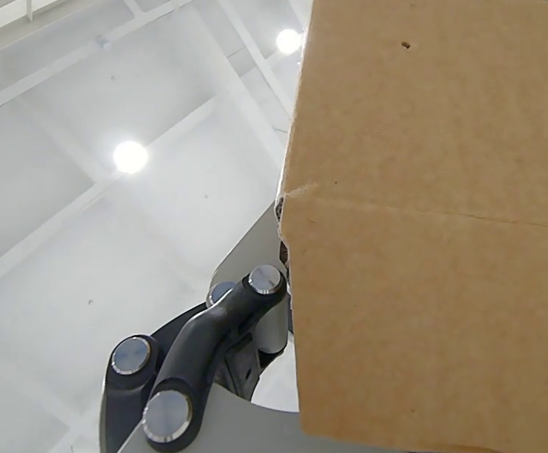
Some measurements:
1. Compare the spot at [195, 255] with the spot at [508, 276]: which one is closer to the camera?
spot at [508, 276]
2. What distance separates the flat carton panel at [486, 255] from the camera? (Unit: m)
0.06
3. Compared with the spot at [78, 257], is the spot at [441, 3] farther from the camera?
No.
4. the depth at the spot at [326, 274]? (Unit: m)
0.06
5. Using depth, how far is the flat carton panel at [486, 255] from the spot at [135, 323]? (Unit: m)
5.16
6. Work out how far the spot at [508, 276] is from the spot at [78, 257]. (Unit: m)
4.98
